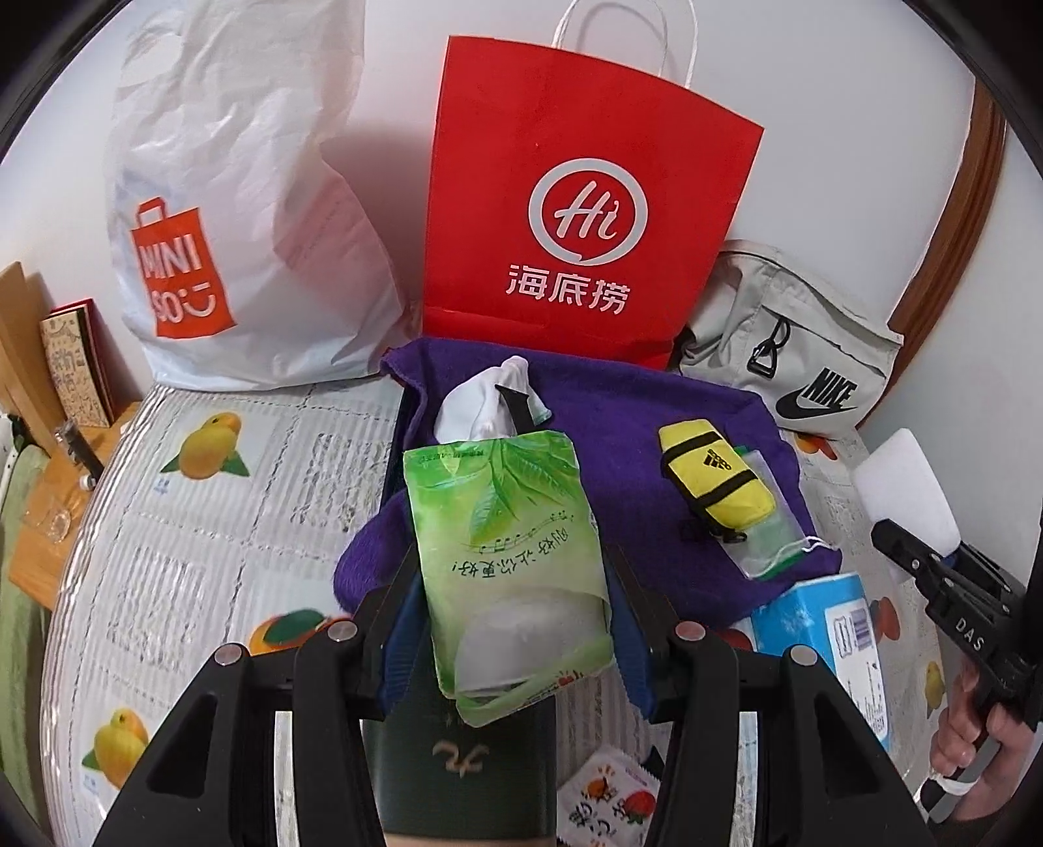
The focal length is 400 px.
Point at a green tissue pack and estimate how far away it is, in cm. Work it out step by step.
Location: (509, 561)
Edge pixels: (424, 591), (603, 562)
Size in the image = √((603 − 424)² + (591 − 562)²) = 181 px
True size ≈ 4.9 cm
Depth = focal length × true size ÷ size in the image = 400 × 4.9 ÷ 181 = 10.8 cm
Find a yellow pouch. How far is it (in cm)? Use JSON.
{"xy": [714, 479], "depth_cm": 27.3}
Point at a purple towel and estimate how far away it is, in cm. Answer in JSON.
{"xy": [652, 430], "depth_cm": 33.8}
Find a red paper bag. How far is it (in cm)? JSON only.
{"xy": [581, 209], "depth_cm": 24.0}
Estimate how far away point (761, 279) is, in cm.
29.7
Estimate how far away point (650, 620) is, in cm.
8.2
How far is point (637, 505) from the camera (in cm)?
28.4
